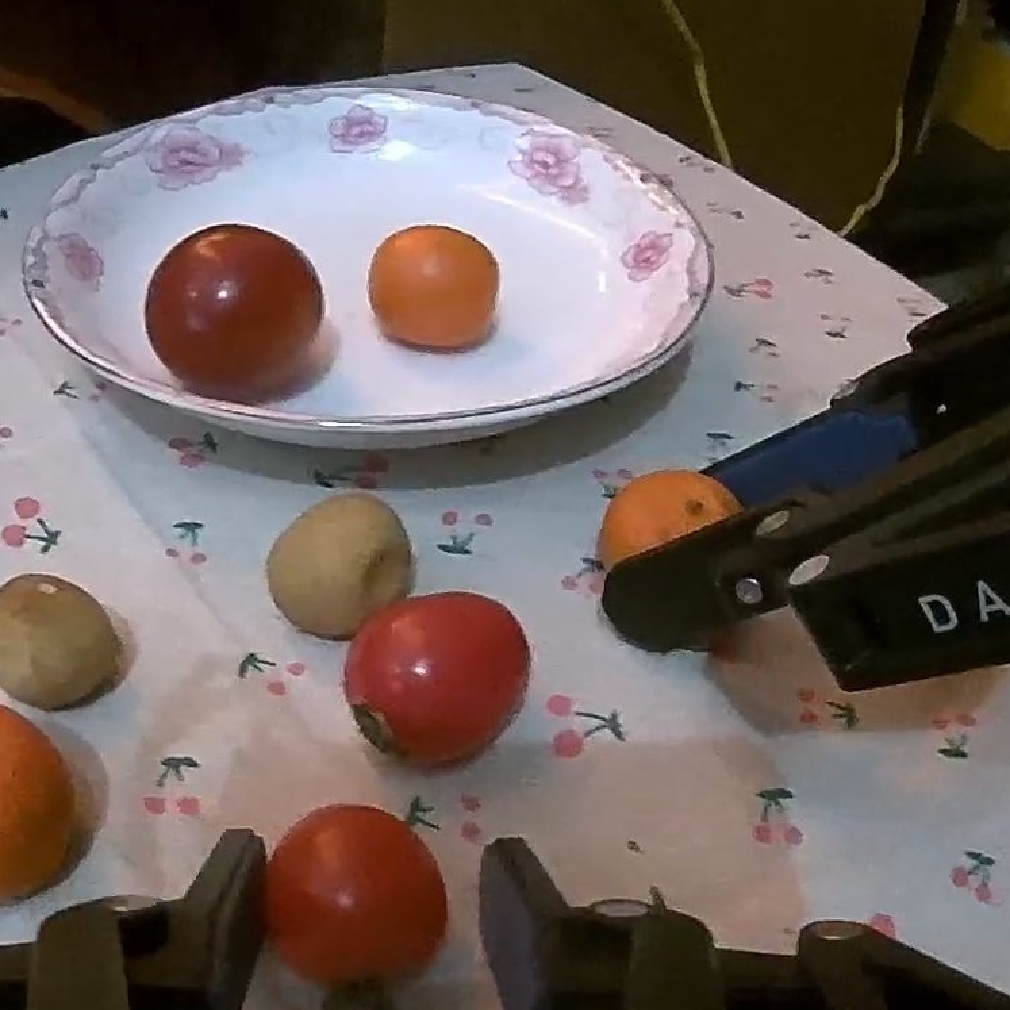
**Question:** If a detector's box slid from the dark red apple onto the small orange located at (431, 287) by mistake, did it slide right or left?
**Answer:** right

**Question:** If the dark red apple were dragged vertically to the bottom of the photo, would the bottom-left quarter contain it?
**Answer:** yes

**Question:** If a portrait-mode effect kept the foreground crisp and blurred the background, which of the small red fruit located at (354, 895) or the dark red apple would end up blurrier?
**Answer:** the dark red apple

